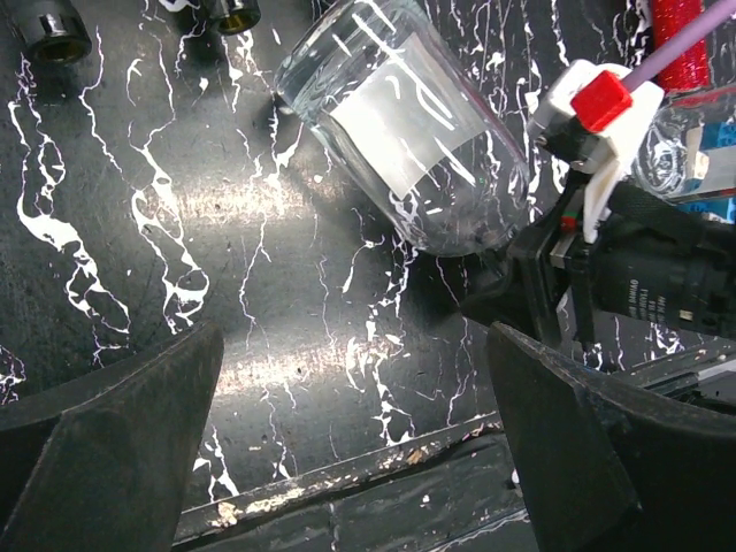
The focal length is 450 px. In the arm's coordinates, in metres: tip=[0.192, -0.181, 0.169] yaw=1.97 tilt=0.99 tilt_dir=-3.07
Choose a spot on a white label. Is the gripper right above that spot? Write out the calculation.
White label: pixel (407, 115)
Going straight down, the gripper lands at: (250, 316)
Gap right in the image ~ 0.059 m
Gap up in the image ~ 0.106 m
Image right, in the arm's axes = (cos(yaw), sin(yaw)) = (cos(1.97), sin(1.97)) = (-0.389, 0.921)
Image up, in the arm's axes = (-sin(yaw), cos(yaw)) = (-0.921, -0.389)
Move = gap right * image right + gap up * image up = 0.059 * (-0.389, 0.921) + 0.106 * (-0.921, -0.389) = (-0.121, 0.013) m
Target = tip + move = (0.192, -0.181) + (-0.121, 0.013) = (0.071, -0.168) m
Length of the move = sqrt((-0.121)**2 + 0.013**2) = 0.122 m
Lined up (within 0.02 m)? 0.122 >= 0.02, so no
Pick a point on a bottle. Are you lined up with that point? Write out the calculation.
Bottle: pixel (372, 79)
Going straight down, the gripper lands at: (250, 316)
Gap right in the image ~ 0.038 m
Gap up in the image ~ 0.122 m
Image right, in the arm's axes = (cos(yaw), sin(yaw)) = (cos(1.97), sin(1.97)) = (-0.389, 0.921)
Image up, in the arm's axes = (-sin(yaw), cos(yaw)) = (-0.921, -0.389)
Move = gap right * image right + gap up * image up = 0.038 * (-0.389, 0.921) + 0.122 * (-0.921, -0.389) = (-0.127, -0.012) m
Target = tip + move = (0.192, -0.181) + (-0.127, -0.012) = (0.065, -0.193) m
Length of the move = sqrt((-0.127)**2 + (-0.012)**2) = 0.128 m
Lined up (within 0.02 m)? 0.128 >= 0.02, so no
